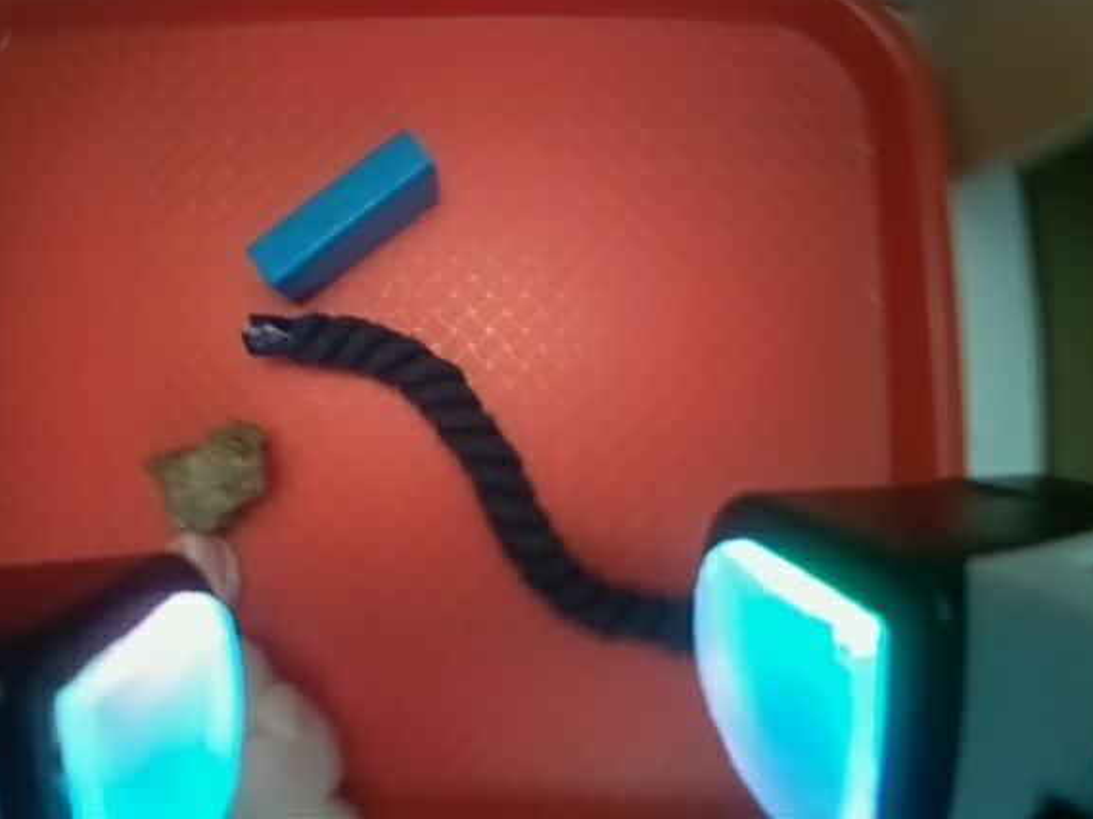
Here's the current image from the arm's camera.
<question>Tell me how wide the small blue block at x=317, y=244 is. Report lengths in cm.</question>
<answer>It's about 2.5 cm across.</answer>
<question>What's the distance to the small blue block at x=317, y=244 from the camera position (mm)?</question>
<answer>I'd say 188 mm.</answer>
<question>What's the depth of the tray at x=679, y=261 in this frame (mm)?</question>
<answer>Maybe 213 mm.</answer>
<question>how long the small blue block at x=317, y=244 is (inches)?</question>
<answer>It measures roughly 2.4 in.</answer>
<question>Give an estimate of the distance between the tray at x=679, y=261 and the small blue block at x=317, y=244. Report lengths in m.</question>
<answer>0.119 m</answer>
